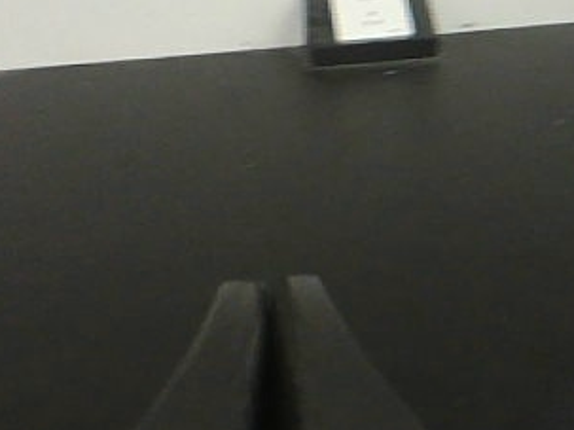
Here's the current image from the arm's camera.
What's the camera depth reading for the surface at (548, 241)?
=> 660 mm
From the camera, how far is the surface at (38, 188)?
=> 791 mm
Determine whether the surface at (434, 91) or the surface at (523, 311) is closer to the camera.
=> The surface at (523, 311)
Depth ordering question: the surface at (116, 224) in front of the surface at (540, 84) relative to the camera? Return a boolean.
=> True
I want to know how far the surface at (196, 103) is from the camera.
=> 955 mm
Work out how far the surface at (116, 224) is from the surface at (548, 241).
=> 322 mm
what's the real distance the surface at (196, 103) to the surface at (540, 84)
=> 355 mm
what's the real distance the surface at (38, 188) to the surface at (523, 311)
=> 420 mm
